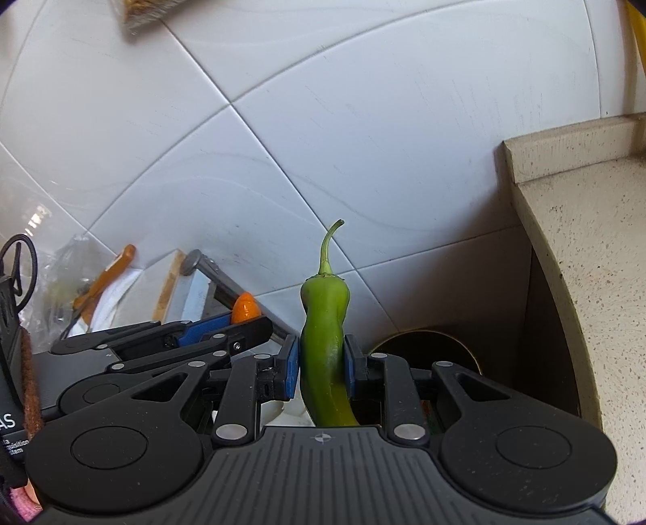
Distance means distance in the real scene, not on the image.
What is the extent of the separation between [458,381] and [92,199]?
43.6cm

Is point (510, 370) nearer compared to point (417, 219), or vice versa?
point (417, 219)

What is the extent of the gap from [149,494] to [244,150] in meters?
0.277

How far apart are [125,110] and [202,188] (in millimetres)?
124

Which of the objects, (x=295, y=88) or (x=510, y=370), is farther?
(x=510, y=370)

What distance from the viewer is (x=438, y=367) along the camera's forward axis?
0.087 m

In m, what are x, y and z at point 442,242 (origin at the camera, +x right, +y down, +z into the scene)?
(0.137, -0.035, 0.329)

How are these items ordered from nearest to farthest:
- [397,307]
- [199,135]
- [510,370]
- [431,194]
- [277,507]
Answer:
[277,507], [199,135], [431,194], [397,307], [510,370]

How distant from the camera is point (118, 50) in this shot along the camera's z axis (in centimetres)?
16.9

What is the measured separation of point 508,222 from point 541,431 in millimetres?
302

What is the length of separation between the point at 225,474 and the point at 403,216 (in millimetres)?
299

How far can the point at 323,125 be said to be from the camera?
0.238 meters

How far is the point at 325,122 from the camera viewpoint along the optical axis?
0.774ft

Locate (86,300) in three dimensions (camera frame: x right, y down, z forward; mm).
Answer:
(-373, 44, 372)

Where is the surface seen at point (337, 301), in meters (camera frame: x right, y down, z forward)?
(0.007, 0.013, 0.142)

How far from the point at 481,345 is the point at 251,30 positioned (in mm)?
588

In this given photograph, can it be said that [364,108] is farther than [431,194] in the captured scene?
No

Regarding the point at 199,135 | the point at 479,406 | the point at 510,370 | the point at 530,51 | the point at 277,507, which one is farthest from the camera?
the point at 510,370

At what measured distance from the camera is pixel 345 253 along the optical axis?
0.362 m

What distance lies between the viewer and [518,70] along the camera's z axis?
16.5 cm

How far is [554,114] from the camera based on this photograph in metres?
0.184

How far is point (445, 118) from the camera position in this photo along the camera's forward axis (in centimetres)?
21.6

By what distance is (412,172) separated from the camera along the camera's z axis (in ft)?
0.868
